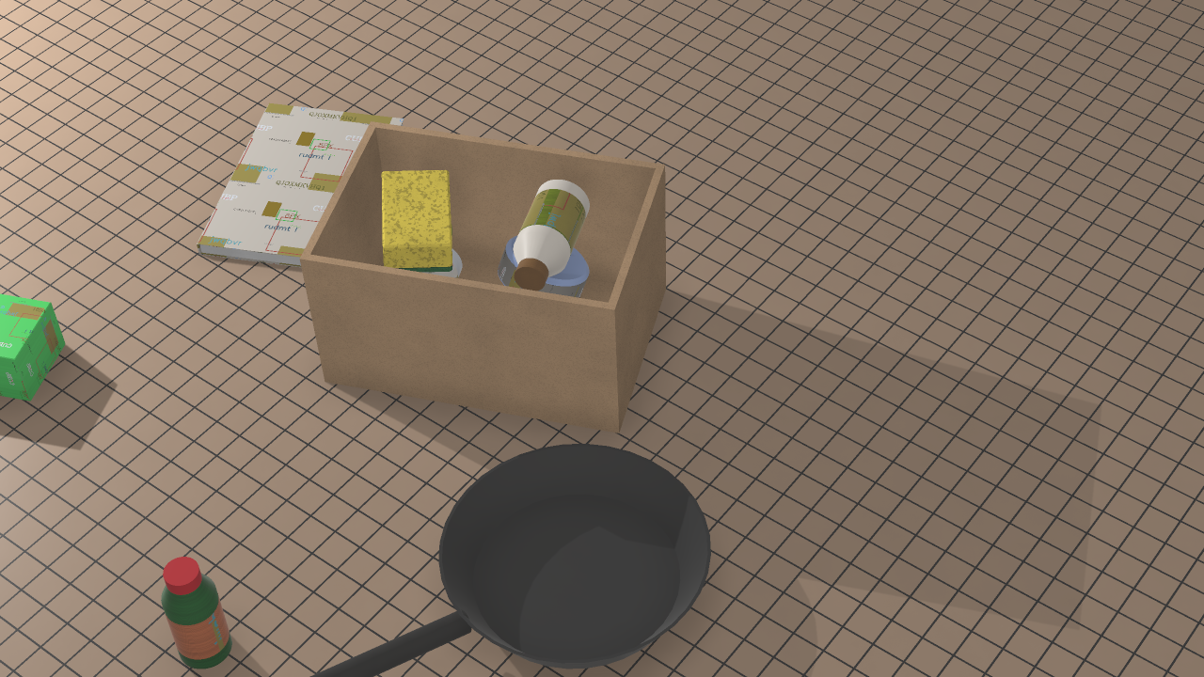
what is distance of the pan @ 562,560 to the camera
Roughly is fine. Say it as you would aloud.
One hundred seventy centimetres
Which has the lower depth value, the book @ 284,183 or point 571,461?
Point 571,461
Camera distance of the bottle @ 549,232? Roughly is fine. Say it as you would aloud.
One hundred seventy-six centimetres
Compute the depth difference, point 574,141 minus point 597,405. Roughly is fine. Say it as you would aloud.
Thirty-two centimetres
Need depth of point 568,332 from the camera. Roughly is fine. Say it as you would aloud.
One hundred seventy-two centimetres
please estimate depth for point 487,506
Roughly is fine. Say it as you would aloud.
One hundred seventy-two centimetres
